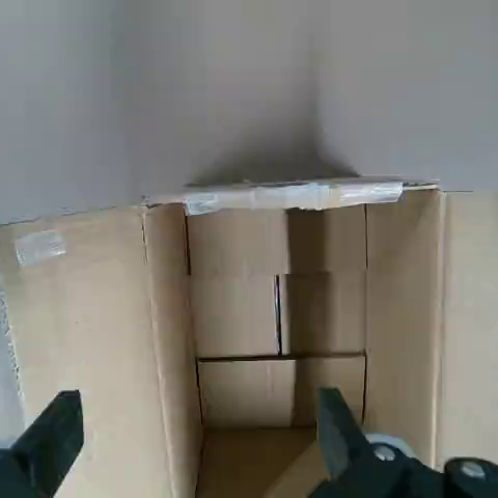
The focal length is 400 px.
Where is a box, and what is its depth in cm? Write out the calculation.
Location: (110, 289)
Opposite edges: (19, 372), (440, 314)
Size in pixels = √((440 - 19)² + (372 - 314)²) = 425 px
Actual size ≈ 31.1 cm
Distance from the camera = focal length × actual size / size in pixels = 400 × 31.1 / 425 = 29.3 cm
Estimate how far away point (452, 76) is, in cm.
46.6
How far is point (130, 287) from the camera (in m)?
0.318
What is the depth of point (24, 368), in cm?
24.0
